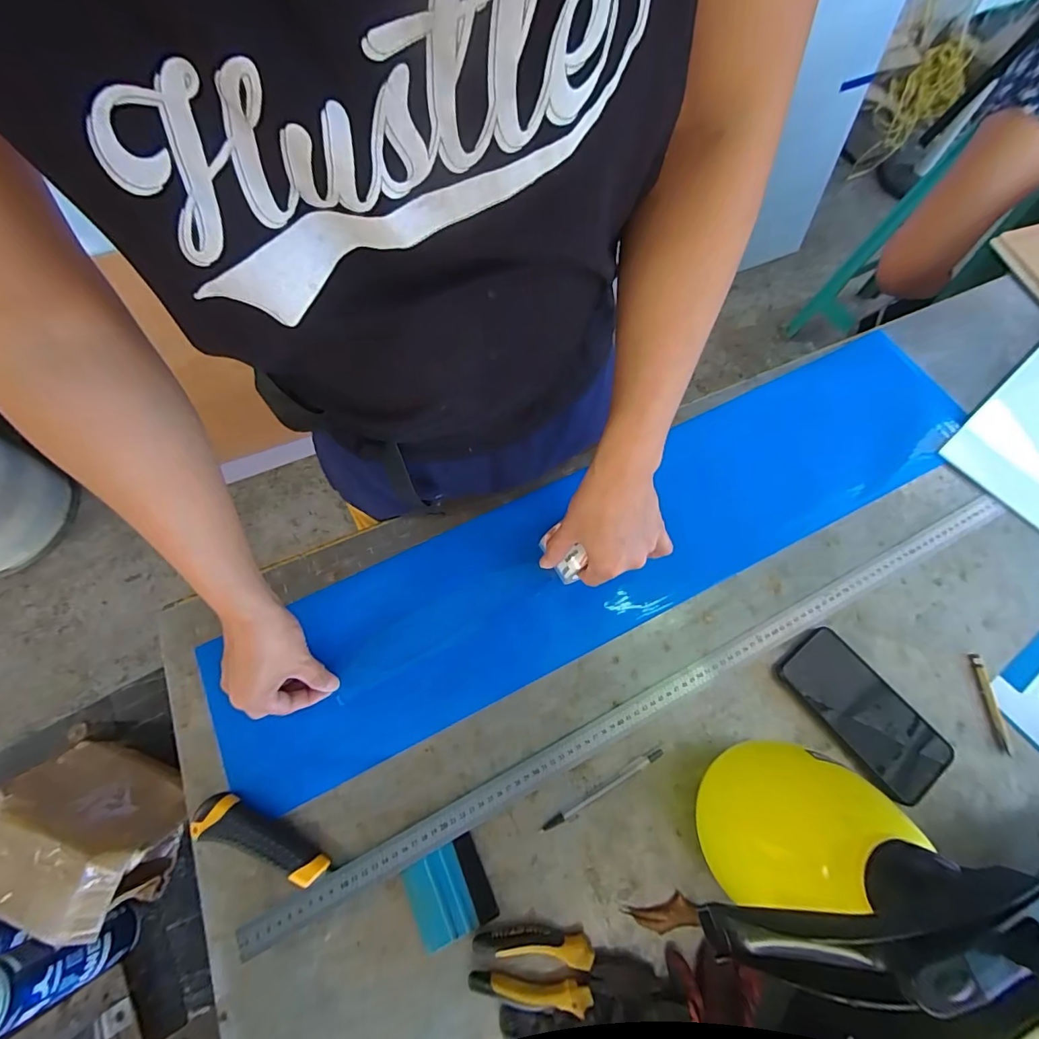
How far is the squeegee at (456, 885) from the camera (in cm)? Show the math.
Edge pixels: (432, 851), (465, 936)
Real size parallel to the image plane ≈ 8.4 cm
Size in pixels = √((465 − 432)² + (936 − 851)²) = 91 px
Focal length ≈ 470 px
Depth = focal length × real size / size in pixels = 470 × 8.4 / 91 = 43.4 cm
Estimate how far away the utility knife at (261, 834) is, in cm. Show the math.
Edge pixels: (197, 809), (330, 870)
Real size parallel to the image plane ≈ 13.9 cm
Size in pixels = √((330 − 197)² + (870 − 809)²) = 146 px
Depth = focal length × real size / size in pixels = 470 × 13.9 / 146 = 44.7 cm
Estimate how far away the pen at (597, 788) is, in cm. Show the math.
Edge pixels: (541, 830), (661, 748)
Real size parallel to the image plane ≈ 14.4 cm
Size in pixels = √((661 − 541)² + (830 − 748)²) = 145 px
Depth = focal length × real size / size in pixels = 470 × 14.4 / 145 = 46.7 cm
